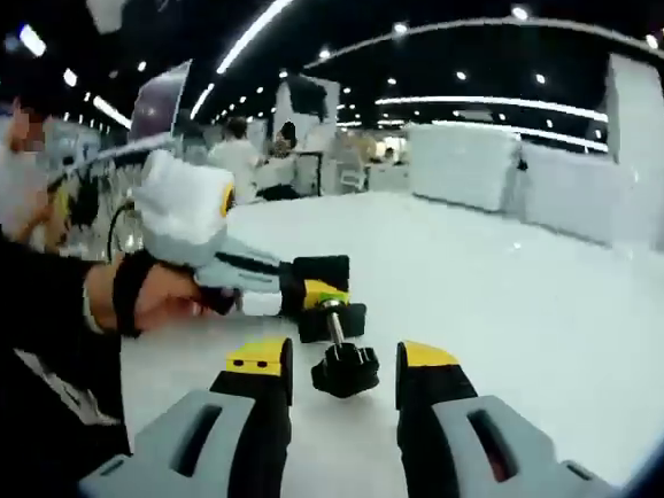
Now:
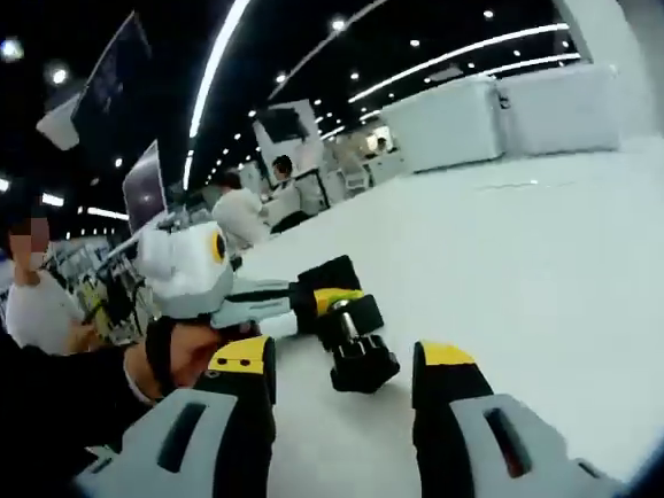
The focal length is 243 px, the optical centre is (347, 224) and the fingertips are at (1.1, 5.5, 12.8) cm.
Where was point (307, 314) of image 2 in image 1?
[293, 301]
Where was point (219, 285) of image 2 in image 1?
[215, 240]
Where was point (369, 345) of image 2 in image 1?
[365, 357]
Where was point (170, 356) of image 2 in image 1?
[139, 295]
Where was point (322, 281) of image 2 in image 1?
[315, 272]
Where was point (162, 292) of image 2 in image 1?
[152, 224]
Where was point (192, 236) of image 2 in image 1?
[205, 180]
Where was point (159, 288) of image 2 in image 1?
[149, 219]
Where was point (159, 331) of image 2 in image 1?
[134, 264]
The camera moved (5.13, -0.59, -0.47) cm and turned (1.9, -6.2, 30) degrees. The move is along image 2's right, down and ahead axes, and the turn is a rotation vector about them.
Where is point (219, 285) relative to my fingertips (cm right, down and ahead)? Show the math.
Same point in image 1: (215, 240)
Lens distortion: too large to triangulate
Depth by eye ≈ 17.2 cm
Right of the camera ≈ -10.3 cm
Down from the camera ≈ 4.9 cm
From the fingertips = (right, down, depth) - fingertips = (-10.3, 4.9, 17.2) - (1.1, 5.5, 12.8) = (-11.4, -0.6, 4.4) cm
If I closed now, would that point be between the fingertips? no
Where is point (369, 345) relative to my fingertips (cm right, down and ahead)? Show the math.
Same point in image 1: (365, 357)
Lens distortion: too large to triangulate
Depth by eye ≈ 11.3 cm
Right of the camera ≈ 1.1 cm
Down from the camera ≈ 6.2 cm
From the fingertips = (right, down, depth) - fingertips = (1.1, 6.2, 11.3) - (1.1, 5.5, 12.8) = (0.0, 0.7, -1.5) cm
If I closed now, would that point be between the fingertips? yes
